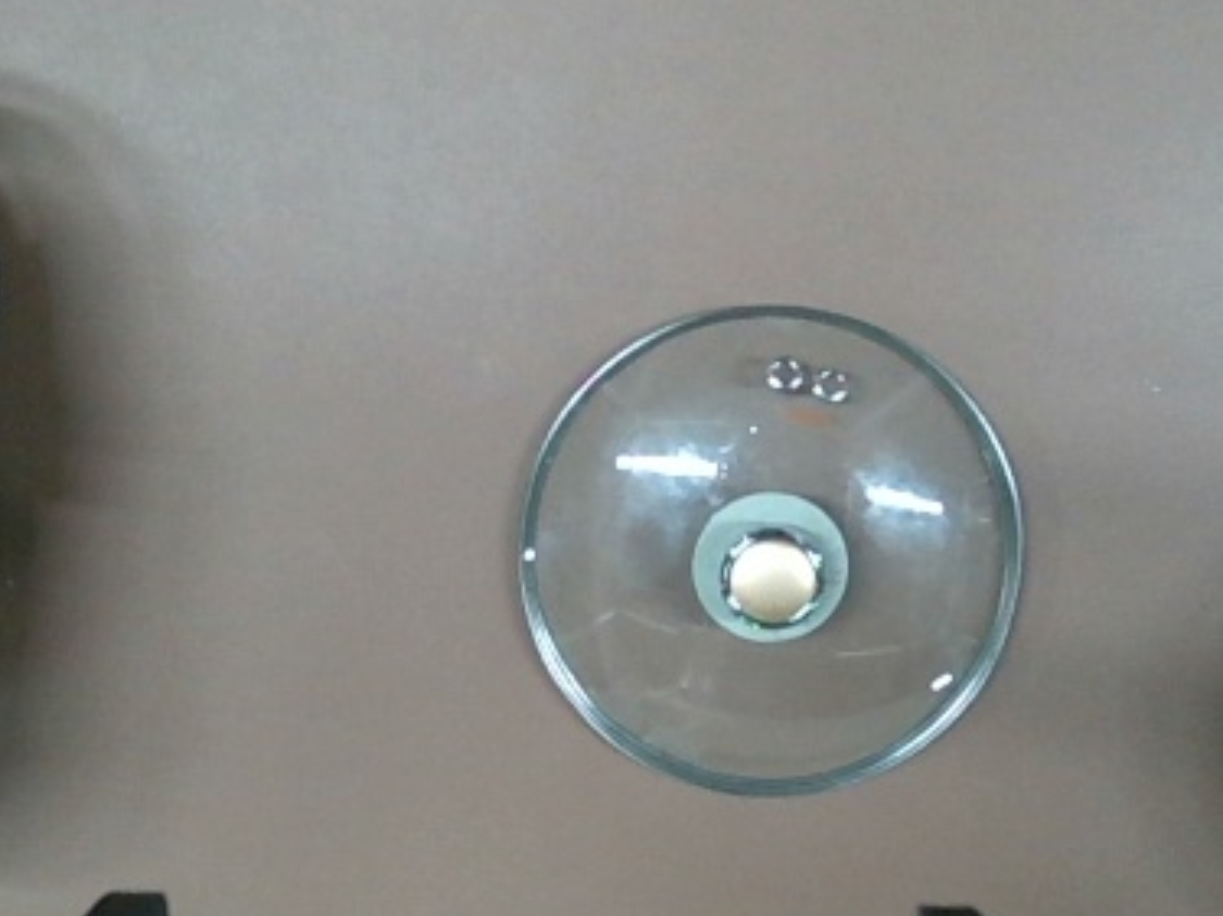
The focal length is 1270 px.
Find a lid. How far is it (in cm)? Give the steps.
Location: (768, 539)
Edges: (523, 550), (1019, 550)
Size in pixels = 1019 − 523 = 496 px
Actual size ≈ 23.8 cm
Depth = focal length × actual size ÷ size in pixels = 1270 × 23.8 ÷ 496 = 60.9 cm
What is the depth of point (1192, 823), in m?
0.622
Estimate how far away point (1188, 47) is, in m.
0.567
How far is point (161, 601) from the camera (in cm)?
63.6
